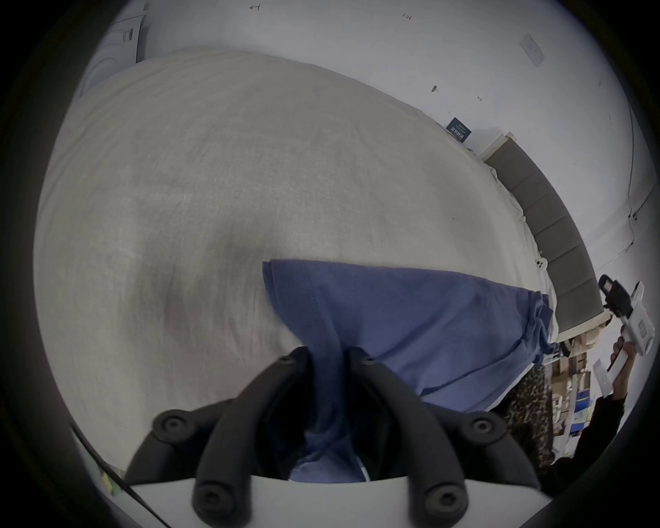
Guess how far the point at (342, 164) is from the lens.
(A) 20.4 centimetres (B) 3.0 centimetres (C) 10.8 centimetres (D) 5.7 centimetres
A
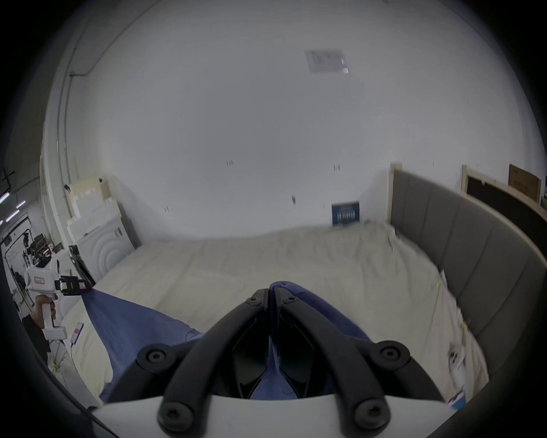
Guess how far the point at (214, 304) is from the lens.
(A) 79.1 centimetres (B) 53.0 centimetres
B
